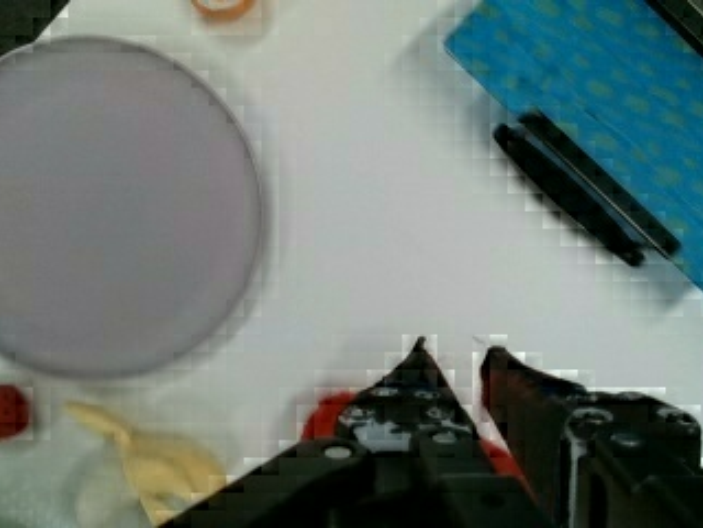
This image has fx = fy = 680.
the lilac plate at (88, 203) vs the point at (442, 423), which is further away

The lilac plate at (88, 203)

Work out whether the point at (119, 295) or the point at (422, 381) is the more distant one.

The point at (119, 295)

Give the depth of the point at (655, 302) relative to the camera. Spell it out.

Twenty inches

How far is the point at (519, 56) from me, looking through this camera? Spell it out.

Twenty inches

Can you tell if the point at (20, 150) is more than 30 inches away from the camera?

No

